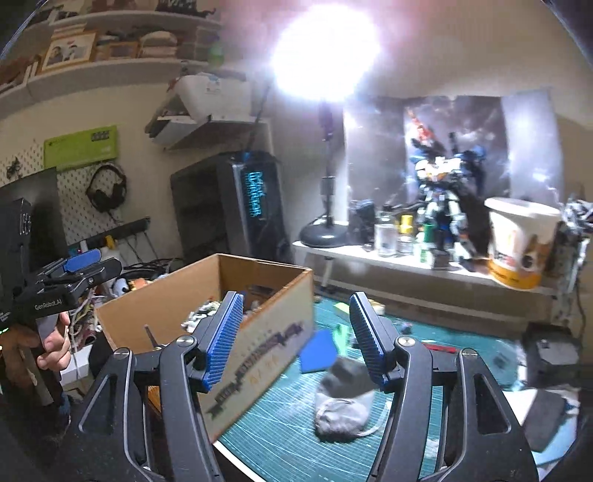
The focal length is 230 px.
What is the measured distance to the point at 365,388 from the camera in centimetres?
29.1

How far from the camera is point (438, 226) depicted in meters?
0.414

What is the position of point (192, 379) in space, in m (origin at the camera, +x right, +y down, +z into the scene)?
(-0.036, 0.049, 0.064)

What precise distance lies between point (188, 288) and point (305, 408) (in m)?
0.359

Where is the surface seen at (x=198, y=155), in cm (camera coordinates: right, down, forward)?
(-48.1, -42.2, 102.5)

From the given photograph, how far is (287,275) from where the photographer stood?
448 mm

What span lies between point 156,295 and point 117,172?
2.338ft

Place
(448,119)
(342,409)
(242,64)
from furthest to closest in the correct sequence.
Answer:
(242,64)
(448,119)
(342,409)

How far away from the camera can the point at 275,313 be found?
329mm

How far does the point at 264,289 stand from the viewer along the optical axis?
497 millimetres

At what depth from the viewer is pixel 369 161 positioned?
20.28 inches

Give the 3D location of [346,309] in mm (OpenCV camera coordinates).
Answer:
(120, 161, 503)

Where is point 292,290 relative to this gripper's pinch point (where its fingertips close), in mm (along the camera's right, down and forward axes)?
(-4, 46, 239)

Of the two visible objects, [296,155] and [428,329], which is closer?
[428,329]

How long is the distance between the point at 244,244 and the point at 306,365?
374 millimetres

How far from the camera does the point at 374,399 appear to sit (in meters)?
0.280

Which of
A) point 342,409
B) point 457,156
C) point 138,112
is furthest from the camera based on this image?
point 138,112

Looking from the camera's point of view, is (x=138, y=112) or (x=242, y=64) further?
(x=138, y=112)

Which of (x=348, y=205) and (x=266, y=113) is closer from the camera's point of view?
(x=348, y=205)

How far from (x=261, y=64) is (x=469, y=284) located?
2.966 ft

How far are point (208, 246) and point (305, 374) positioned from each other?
578mm

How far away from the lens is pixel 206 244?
0.783 metres

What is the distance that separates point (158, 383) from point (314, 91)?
656 mm

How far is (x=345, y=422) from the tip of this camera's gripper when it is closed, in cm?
24.2

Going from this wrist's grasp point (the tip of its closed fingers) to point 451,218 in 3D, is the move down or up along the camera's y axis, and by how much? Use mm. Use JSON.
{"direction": "up", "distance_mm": 79}

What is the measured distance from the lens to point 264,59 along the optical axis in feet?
1.986

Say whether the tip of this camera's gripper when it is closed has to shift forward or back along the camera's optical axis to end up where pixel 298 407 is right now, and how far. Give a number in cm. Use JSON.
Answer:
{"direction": "forward", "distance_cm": 15.7}
